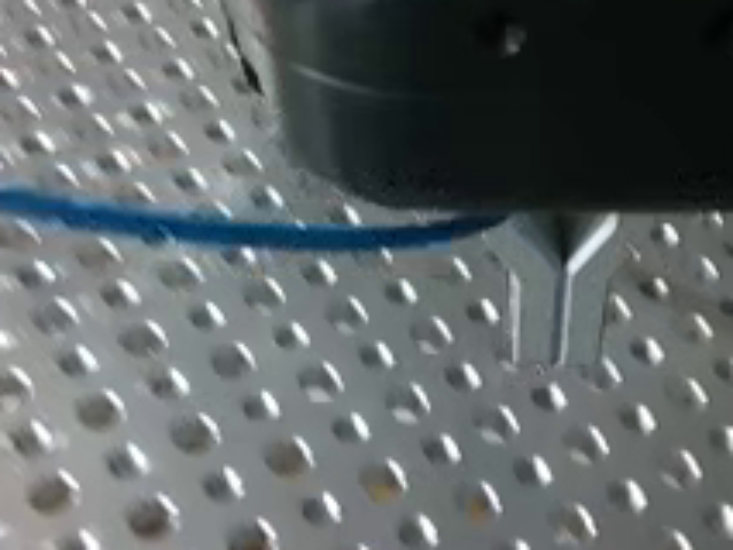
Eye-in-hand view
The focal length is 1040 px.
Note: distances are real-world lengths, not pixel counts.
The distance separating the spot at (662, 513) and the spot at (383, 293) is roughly 8 cm.
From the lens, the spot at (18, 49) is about 30 cm away.
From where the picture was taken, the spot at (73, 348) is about 23 cm away.
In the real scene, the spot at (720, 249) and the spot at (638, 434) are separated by 6 cm, point to point.
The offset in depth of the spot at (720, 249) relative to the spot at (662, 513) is 5 cm.
